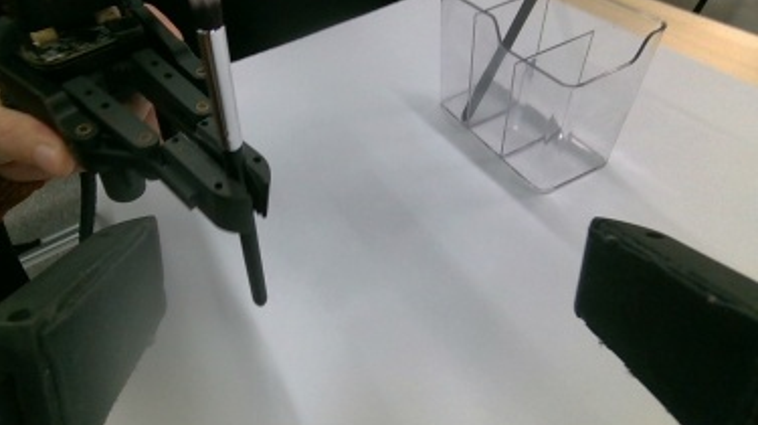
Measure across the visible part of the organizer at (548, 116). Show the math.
Physical span ≈ 13.3 cm
Opposite edges: (441, 36), (625, 115)
Apparent span = √((625 - 441)² + (115 - 36)²) = 200 px
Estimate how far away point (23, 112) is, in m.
0.177
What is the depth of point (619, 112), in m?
0.263
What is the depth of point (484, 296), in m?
0.252
